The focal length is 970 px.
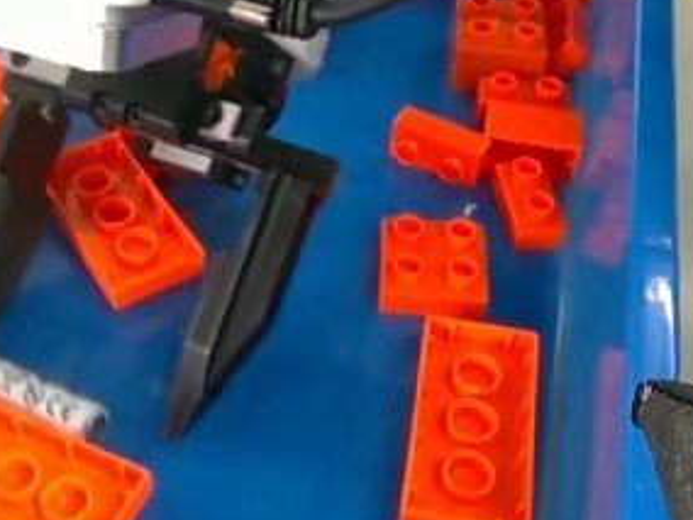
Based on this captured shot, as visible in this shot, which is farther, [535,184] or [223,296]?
[535,184]

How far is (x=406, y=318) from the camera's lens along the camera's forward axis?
0.263 meters

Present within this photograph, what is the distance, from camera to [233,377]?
0.244m

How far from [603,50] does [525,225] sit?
6.7cm

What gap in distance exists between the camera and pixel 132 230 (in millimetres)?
260

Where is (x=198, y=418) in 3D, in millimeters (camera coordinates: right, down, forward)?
(-37, 40, 234)

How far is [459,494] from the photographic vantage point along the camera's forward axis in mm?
217

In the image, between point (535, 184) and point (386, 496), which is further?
point (535, 184)

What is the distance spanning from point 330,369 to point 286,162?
55 millimetres

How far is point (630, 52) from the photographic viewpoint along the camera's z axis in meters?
0.273

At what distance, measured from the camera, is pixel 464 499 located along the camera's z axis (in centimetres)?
21.8

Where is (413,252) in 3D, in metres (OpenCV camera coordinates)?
(0.018, -0.001, 0.269)

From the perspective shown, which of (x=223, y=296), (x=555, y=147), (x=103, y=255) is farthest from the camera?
(x=555, y=147)

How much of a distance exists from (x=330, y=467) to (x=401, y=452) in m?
0.018

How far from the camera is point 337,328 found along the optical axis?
0.848 feet

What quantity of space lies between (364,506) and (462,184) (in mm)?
113

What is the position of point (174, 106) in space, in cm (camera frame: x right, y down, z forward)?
(-4.1, -3.6, 22.7)

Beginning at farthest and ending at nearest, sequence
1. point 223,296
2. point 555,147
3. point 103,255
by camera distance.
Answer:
point 555,147, point 103,255, point 223,296

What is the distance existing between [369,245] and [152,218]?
0.062m

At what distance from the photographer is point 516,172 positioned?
0.953ft

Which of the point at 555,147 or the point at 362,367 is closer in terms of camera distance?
the point at 362,367

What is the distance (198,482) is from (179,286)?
0.060 m

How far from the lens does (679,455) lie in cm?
9.5
